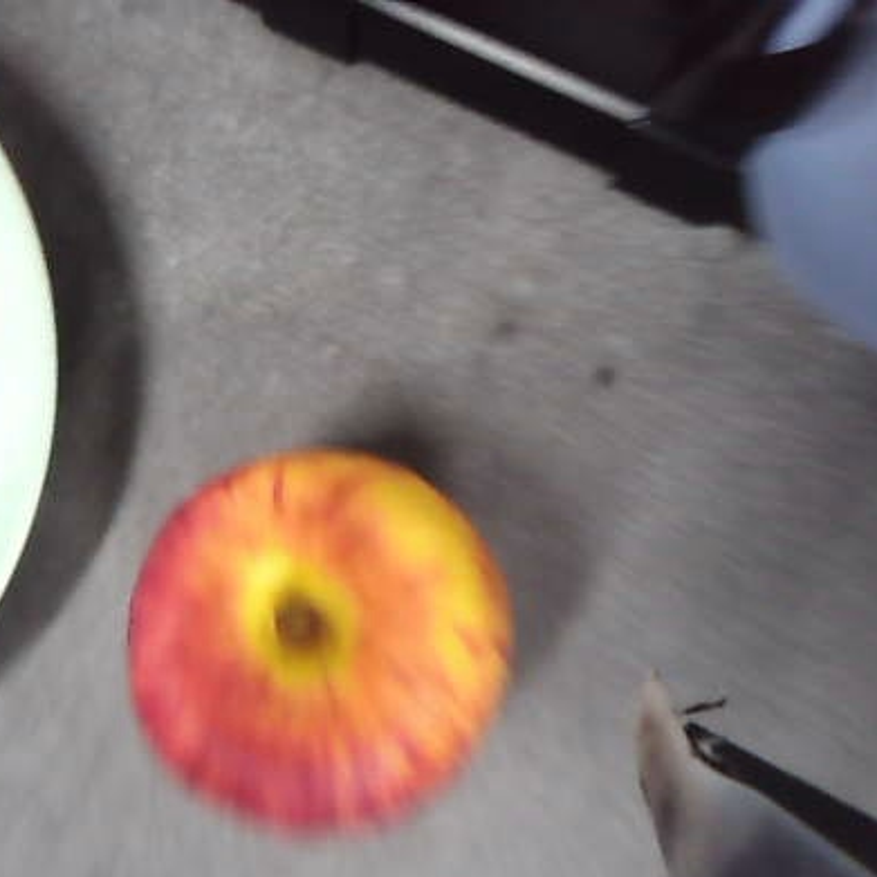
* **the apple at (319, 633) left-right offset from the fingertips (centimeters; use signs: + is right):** 0.2
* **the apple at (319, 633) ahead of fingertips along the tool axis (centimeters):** 4.2
